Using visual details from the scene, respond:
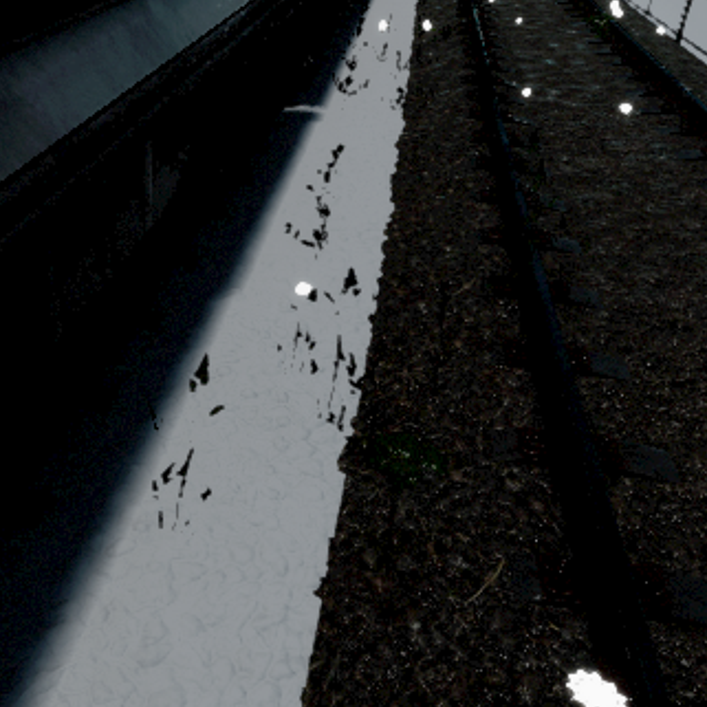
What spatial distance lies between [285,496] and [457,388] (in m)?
1.12

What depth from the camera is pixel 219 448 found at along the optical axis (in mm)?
3116

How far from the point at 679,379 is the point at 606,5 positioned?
12.5 metres

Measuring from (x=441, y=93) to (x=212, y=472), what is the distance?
6455 millimetres

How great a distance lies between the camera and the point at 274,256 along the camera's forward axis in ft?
15.0

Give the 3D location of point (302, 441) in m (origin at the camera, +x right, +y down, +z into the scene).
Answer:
(-0.24, 0.41, 3.26)

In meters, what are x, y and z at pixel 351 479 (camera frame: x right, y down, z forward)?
(-0.02, 0.56, 3.16)

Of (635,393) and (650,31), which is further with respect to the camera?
(650,31)

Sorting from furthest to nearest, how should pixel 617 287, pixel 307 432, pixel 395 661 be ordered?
pixel 617 287
pixel 307 432
pixel 395 661

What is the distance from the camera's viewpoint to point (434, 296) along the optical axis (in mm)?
4409

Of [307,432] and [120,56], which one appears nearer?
[120,56]

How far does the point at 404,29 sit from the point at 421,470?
10.2 meters

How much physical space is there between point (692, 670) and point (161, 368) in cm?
254

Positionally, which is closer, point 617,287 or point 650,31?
point 617,287

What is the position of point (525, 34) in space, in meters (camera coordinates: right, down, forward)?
(2.66, -4.98, 11.18)

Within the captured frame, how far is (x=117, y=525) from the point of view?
2689mm

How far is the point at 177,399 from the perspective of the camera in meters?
3.31

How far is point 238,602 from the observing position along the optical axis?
2538mm

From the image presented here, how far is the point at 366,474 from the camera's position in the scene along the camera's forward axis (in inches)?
125

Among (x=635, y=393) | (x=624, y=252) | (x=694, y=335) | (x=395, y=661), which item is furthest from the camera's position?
(x=624, y=252)

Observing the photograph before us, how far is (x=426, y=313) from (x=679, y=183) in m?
3.23

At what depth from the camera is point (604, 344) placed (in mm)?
4024

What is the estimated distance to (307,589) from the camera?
2.67m
